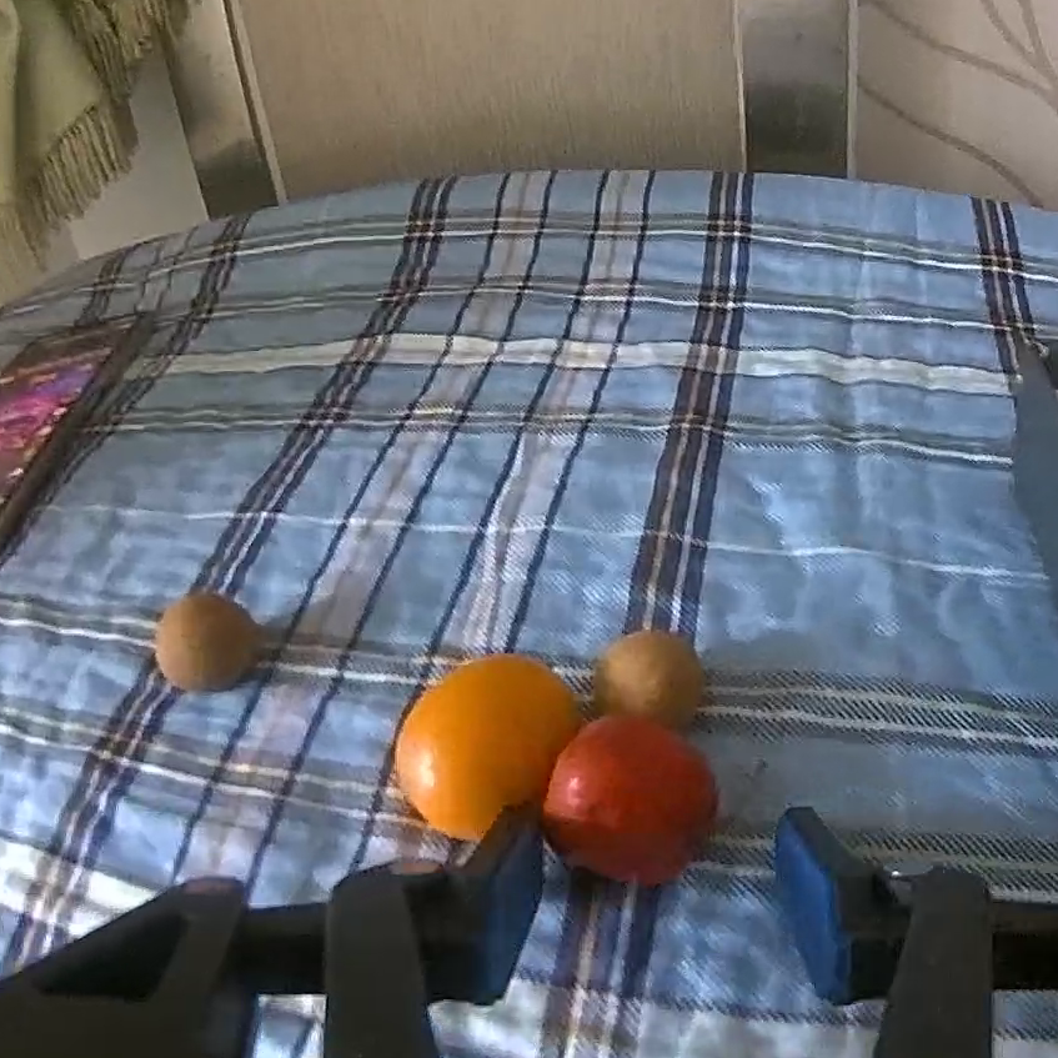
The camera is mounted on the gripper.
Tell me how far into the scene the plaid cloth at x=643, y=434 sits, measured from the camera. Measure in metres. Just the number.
0.270
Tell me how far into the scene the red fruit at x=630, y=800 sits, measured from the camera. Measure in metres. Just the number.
0.155
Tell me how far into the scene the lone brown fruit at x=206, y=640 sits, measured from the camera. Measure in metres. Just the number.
0.201
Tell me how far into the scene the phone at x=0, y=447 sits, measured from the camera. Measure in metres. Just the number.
0.297
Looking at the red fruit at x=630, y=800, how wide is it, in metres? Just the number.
0.030
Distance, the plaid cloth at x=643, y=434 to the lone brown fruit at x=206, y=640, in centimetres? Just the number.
13.6
